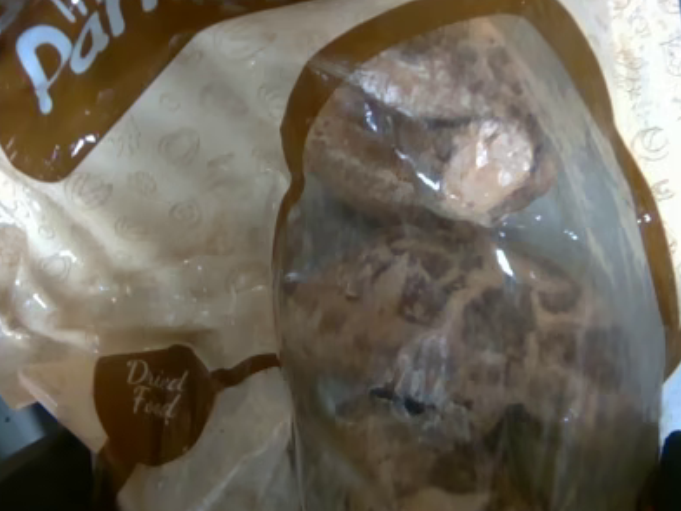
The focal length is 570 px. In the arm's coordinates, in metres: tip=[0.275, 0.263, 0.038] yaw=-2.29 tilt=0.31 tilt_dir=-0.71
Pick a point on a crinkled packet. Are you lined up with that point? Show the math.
Crinkled packet: pixel (202, 165)
Spot straight below the gripper: (359, 463)
Offset right in the picture ≈ -0.024 m
Offset up in the picture ≈ 0.050 m
Picture right, in the arm's axes = (cos(yaw), sin(yaw)) = (cos(-2.29), sin(-2.29)) = (-0.659, -0.752)
Picture up, in the arm's axes = (-sin(yaw), cos(yaw)) = (0.752, -0.659)
Move = offset right × picture right + offset up × picture up = -0.024 × (-0.659, -0.752) + 0.050 × (0.752, -0.659) = (0.053, -0.015) m
Goal = tip + move = (0.275, 0.263) + (0.053, -0.015) = (0.328, 0.248) m
Length of the move = √(0.053² + (-0.015)²) = 0.055 m
Lined up (within 0.02 m)? 0.055 ≥ 0.02, so no
